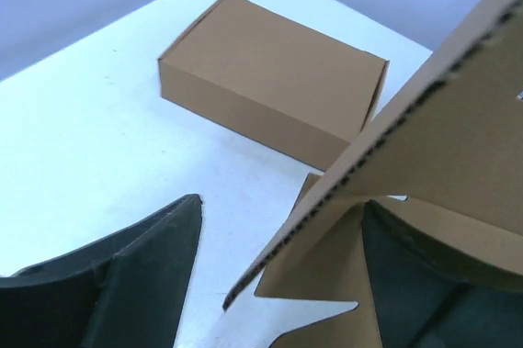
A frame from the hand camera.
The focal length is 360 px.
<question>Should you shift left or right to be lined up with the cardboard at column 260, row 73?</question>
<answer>left</answer>
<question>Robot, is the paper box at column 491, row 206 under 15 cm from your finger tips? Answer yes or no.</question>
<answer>yes</answer>
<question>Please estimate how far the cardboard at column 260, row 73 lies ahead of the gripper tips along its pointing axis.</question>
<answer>approximately 28.5 cm</answer>
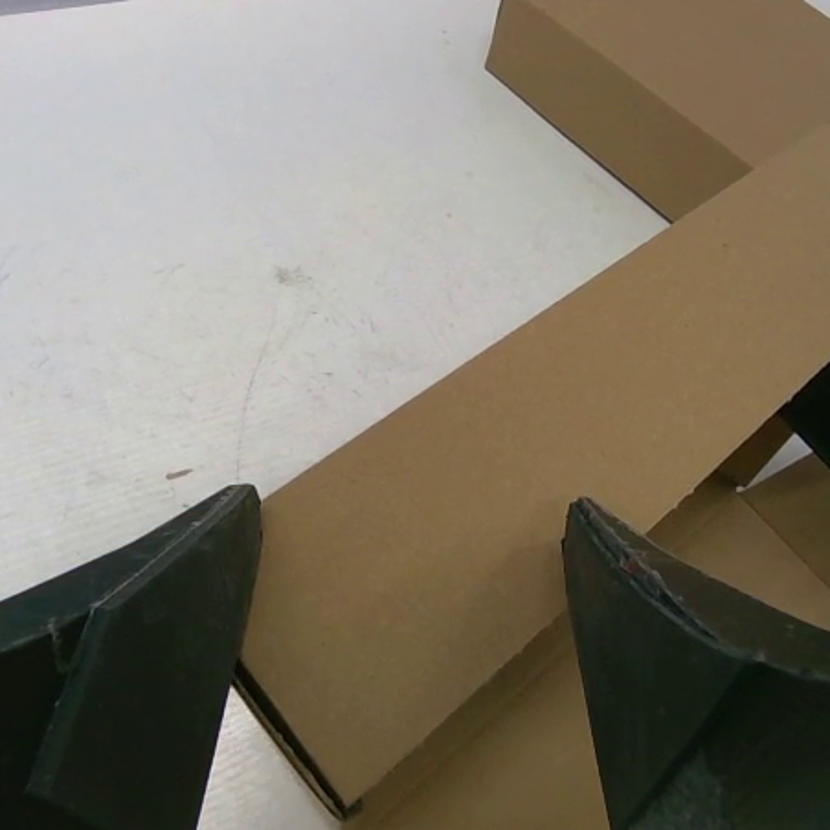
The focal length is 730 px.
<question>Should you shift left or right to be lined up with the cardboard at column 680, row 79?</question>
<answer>right</answer>
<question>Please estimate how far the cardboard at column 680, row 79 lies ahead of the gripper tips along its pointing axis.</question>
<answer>approximately 35.6 cm</answer>
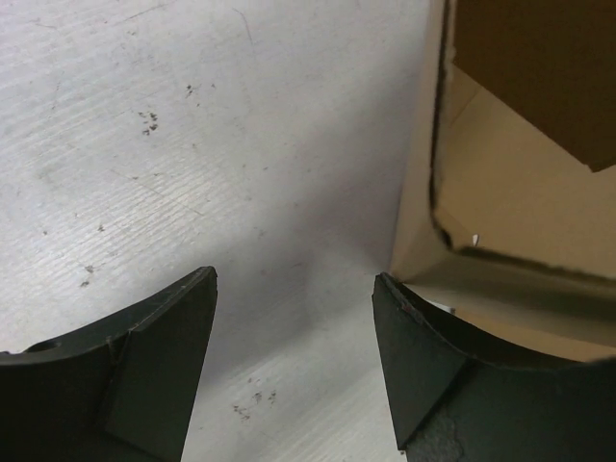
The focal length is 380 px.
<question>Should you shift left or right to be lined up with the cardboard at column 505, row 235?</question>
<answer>right</answer>
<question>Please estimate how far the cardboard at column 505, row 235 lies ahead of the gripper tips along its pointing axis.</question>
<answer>approximately 9.5 cm</answer>
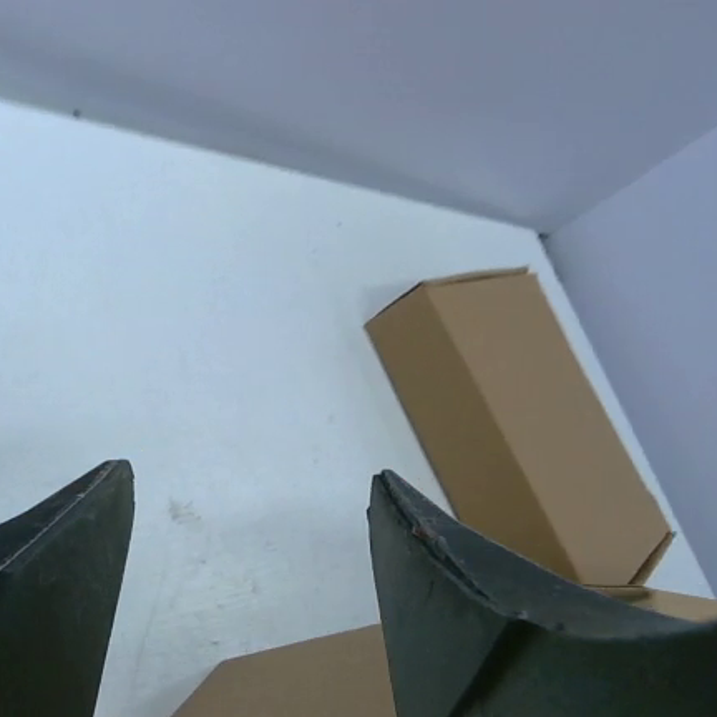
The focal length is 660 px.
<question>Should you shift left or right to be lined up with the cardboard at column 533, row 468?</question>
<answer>right</answer>
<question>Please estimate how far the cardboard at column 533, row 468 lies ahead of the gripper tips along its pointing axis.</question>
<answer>approximately 16.8 cm</answer>
